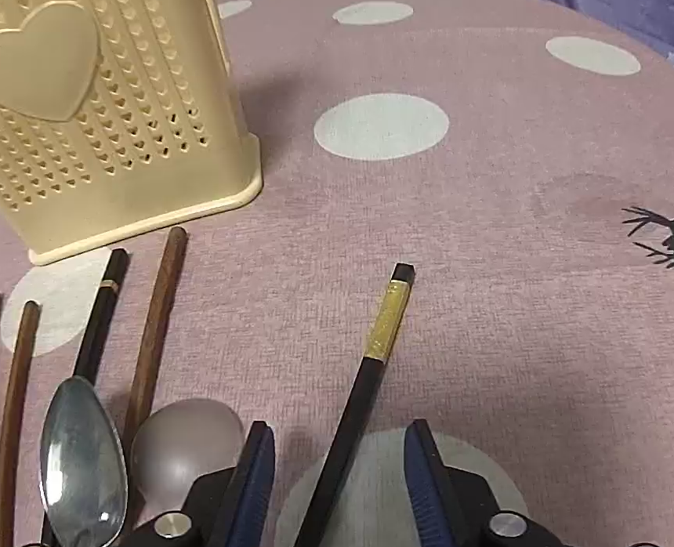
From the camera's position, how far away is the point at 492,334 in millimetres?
155

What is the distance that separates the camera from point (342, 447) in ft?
0.439

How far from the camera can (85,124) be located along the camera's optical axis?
174 mm

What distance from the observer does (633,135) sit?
220 mm

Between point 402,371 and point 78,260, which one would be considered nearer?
point 402,371

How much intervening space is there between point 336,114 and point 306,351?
0.155 m

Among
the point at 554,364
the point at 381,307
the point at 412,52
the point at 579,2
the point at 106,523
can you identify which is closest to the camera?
the point at 106,523

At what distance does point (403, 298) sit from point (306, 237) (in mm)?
54

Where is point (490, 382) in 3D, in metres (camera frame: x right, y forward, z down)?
(0.048, 0.143, 0.034)

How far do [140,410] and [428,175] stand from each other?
156 mm

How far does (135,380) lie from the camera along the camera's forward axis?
160 millimetres

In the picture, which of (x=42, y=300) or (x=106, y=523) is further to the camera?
(x=42, y=300)

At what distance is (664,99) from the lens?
9.60 inches

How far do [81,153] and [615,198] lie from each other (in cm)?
23.5

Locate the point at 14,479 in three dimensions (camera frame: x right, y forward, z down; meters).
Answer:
(-0.124, 0.141, 0.076)

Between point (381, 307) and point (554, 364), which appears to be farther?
point (381, 307)

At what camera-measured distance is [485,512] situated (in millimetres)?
80

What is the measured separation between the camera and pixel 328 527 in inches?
4.76

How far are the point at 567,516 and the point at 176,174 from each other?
0.654 feet

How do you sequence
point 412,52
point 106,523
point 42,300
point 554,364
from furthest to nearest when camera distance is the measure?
point 412,52 > point 42,300 > point 554,364 > point 106,523

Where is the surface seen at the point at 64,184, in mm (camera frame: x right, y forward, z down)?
(-125, 195, -43)

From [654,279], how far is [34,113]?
0.256 m

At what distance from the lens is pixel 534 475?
0.121 meters
